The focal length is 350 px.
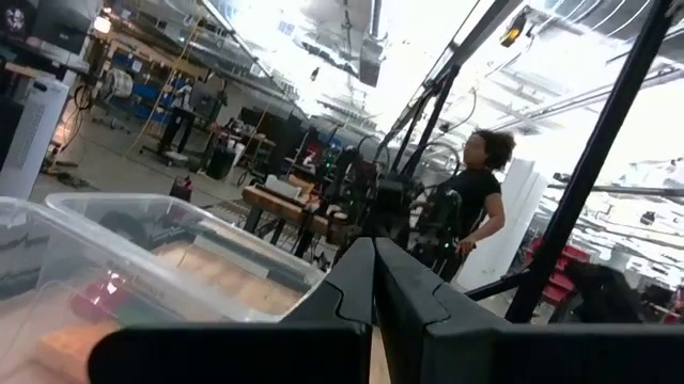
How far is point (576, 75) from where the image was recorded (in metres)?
3.714

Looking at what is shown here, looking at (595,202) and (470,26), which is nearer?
(470,26)

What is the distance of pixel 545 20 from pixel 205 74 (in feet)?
15.387

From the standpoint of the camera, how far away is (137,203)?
15.78 inches

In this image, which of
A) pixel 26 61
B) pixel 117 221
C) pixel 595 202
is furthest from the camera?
pixel 595 202

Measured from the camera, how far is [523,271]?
71.7 cm

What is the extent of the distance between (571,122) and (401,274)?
549.7 cm

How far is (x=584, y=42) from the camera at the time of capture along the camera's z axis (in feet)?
10.444

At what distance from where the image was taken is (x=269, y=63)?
18.264 feet

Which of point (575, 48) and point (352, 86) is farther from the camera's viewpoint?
point (352, 86)

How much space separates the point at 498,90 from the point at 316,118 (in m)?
2.720

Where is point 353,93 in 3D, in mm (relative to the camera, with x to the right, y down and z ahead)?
(144, -1626, 5530)

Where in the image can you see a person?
(470, 203)

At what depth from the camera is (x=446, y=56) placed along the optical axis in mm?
2961

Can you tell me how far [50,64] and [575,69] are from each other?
5.282m

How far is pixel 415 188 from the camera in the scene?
60.3 centimetres

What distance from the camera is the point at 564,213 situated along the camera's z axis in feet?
2.297

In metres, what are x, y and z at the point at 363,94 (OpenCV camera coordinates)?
(0.314, -1.608, 5.526)
